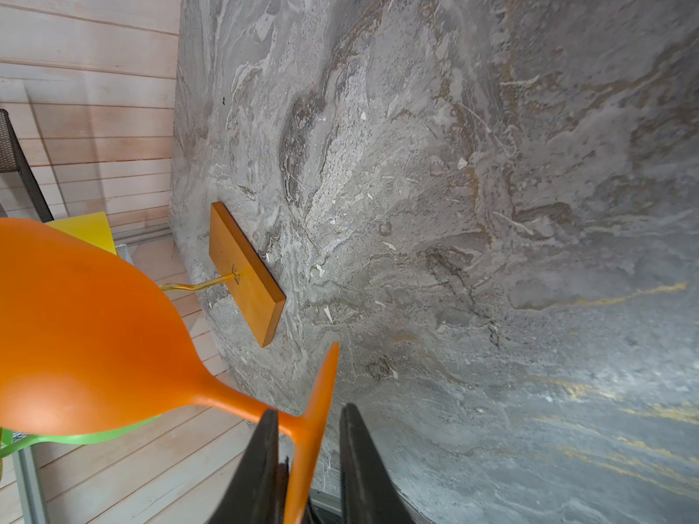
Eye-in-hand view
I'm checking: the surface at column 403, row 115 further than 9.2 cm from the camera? yes
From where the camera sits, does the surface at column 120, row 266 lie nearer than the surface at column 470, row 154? yes
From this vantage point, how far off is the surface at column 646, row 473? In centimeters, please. It's 18.0 cm away.
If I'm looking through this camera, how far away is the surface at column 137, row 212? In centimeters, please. Somewhere near 73.6 cm.
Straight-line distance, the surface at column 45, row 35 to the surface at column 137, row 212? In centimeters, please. approx 44.4 cm
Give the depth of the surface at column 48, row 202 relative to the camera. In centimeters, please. Somewhere near 56.5 cm.
